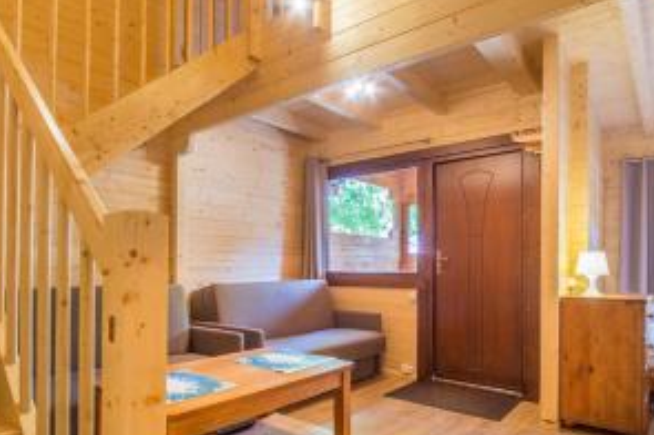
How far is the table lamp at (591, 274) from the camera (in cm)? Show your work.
Edge pixels: (593, 249), (593, 295)
True size ~ 30.3 cm
Size in the image = 295 - 249 = 46 px
Focal length ~ 460 px
Distance from the camera = focal length * true size / size in the image = 460 * 30.3 / 46 = 303.0 cm
